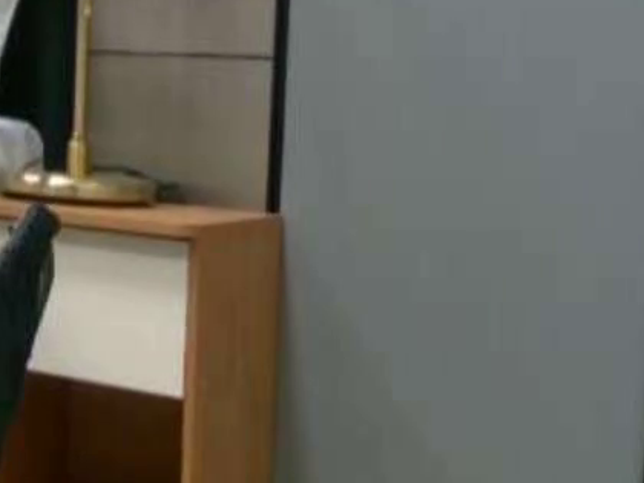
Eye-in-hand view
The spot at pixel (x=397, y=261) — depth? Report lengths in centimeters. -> 110.0 centimeters
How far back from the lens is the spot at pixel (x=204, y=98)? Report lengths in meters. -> 1.178 meters
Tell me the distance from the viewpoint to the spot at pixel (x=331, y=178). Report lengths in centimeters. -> 112.6 centimeters
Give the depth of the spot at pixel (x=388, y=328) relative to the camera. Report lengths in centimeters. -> 111.0 centimeters
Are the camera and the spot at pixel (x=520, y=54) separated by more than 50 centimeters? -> yes
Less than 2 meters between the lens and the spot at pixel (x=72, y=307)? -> yes
